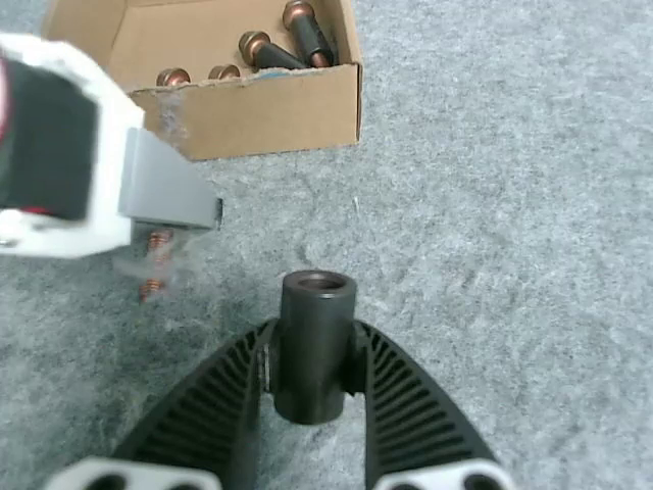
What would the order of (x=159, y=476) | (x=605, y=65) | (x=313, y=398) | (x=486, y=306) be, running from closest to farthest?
(x=159, y=476) < (x=313, y=398) < (x=486, y=306) < (x=605, y=65)

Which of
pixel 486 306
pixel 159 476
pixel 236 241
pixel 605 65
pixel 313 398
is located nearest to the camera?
pixel 159 476

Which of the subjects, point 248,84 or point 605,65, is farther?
point 605,65

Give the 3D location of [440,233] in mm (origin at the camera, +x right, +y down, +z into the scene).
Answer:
(48, -6, 215)

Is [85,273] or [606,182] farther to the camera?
[606,182]

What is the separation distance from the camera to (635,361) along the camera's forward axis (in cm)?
18.1

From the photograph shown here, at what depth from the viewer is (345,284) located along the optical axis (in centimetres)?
11.6

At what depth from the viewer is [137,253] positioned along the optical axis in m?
0.214

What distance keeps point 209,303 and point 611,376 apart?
0.164 meters

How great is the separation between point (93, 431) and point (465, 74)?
26.1 cm

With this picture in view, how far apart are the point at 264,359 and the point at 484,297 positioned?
0.119 m

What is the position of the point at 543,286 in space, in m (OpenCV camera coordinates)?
(0.089, 0.018, 0.200)

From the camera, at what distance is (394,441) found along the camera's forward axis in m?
0.085

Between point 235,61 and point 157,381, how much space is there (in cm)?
19.5

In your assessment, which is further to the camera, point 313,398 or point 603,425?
point 603,425

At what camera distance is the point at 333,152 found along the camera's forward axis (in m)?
0.245

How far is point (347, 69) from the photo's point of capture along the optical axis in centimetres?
20.6

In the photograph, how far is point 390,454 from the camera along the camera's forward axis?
0.271 feet

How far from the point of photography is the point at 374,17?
30.9 centimetres

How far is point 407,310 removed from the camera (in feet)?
0.639

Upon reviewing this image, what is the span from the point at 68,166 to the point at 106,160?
0.012m

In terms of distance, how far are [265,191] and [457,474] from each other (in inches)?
6.99

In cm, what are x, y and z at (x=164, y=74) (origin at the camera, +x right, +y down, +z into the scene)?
(-9.5, -9.4, 25.2)
